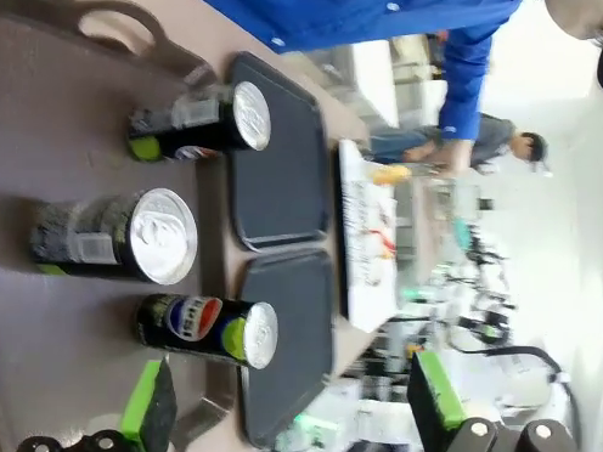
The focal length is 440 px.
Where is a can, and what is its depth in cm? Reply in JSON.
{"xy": [229, 331], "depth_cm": 31.8}
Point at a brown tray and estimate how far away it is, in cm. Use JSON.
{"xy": [55, 91], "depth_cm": 30.4}
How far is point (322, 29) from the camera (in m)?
0.637
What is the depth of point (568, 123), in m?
3.739
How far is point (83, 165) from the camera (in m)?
0.330
